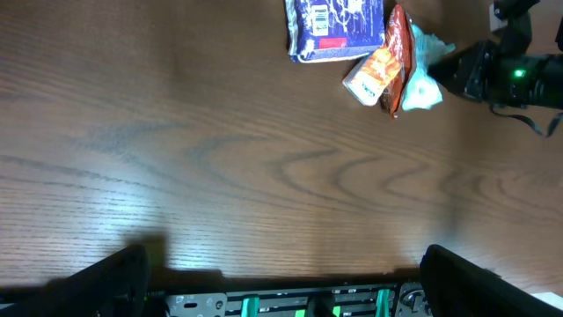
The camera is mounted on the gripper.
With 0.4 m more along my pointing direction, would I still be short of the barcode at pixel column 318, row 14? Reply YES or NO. NO
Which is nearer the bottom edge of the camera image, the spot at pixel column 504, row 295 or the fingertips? The spot at pixel column 504, row 295 is closer to the bottom edge than the fingertips.
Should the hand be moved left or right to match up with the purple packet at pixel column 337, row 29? The purple packet at pixel column 337, row 29? right.
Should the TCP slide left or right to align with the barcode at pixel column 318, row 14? From what I can see, right.
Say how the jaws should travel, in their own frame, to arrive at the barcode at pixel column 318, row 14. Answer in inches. It's 2 in to the right, 3 in up and 12 in forward in the gripper's frame.
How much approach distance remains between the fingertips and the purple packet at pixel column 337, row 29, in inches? 12 in in the pointing direction.
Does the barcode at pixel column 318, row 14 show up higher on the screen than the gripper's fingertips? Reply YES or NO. YES.
